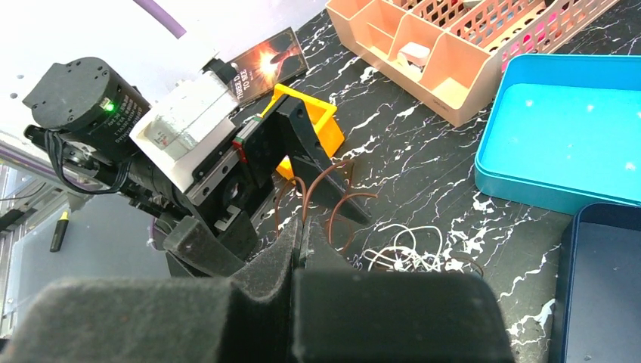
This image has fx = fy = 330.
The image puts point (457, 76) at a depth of 500 millimetres.
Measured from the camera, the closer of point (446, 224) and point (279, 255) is point (279, 255).
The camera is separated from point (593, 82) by 415 millimetres.
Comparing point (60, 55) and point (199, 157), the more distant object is point (60, 55).
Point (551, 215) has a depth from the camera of 376 millimetres.
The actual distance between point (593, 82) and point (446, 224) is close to 262 millimetres.
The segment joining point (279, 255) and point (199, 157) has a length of 131 millimetres.
